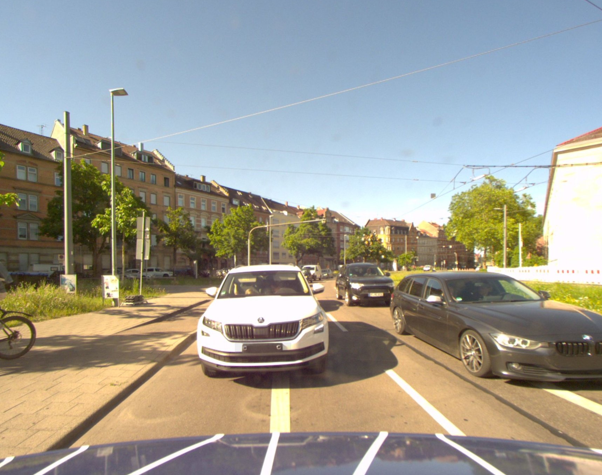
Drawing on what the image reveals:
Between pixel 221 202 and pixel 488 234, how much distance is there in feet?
166

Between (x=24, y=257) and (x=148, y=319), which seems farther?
(x=24, y=257)

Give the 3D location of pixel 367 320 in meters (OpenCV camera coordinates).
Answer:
(1.99, 2.59, 9.76)

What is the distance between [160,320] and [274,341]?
762cm

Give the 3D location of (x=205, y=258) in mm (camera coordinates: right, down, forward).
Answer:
(-22347, 5134, 72044)

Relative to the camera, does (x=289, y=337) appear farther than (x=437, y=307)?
No

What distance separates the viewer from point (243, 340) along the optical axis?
372 cm

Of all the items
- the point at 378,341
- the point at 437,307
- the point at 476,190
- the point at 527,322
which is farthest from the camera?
the point at 476,190

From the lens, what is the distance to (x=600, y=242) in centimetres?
3138

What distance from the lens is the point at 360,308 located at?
12525 mm

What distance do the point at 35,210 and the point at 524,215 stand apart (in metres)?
76.0

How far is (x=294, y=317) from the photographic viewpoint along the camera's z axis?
169 inches

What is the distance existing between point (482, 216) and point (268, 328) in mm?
71681

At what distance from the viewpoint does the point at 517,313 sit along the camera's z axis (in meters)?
4.94

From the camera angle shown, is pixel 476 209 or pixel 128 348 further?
pixel 476 209

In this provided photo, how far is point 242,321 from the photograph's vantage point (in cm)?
417

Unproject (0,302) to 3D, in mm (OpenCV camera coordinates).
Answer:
(-4671, 1005, 4492)

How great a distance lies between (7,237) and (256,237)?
104ft

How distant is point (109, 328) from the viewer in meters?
8.24

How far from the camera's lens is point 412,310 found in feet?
20.7

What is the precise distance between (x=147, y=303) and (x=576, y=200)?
3820cm

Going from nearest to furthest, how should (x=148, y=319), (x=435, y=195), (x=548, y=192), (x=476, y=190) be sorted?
(x=148, y=319), (x=435, y=195), (x=548, y=192), (x=476, y=190)

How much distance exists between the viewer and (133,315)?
1042 centimetres
